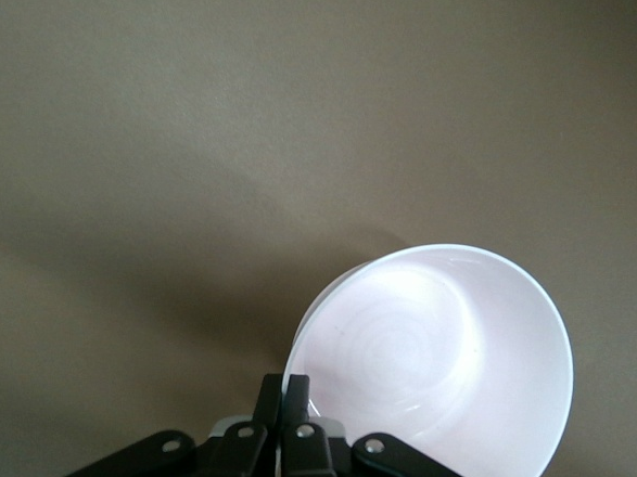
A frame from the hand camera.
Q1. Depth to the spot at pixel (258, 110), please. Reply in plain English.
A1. Maybe 0.251 m.

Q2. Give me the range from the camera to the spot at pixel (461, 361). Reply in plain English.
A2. Roughly 0.201 m from the viewpoint.

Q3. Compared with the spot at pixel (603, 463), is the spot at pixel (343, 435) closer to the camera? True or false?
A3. true

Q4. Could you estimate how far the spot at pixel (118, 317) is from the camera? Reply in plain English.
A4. The depth is 0.249 m.

